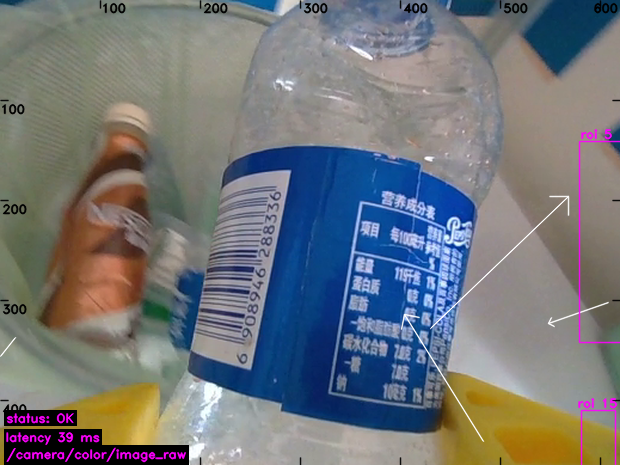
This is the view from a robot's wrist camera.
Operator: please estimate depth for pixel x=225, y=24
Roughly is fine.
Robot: 31 cm
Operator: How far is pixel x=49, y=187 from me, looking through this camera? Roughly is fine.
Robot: 31 cm
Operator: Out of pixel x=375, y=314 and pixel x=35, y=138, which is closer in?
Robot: Pixel x=375, y=314
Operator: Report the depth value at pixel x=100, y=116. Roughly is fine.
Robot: 32 cm
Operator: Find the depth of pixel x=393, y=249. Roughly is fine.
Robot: 7 cm
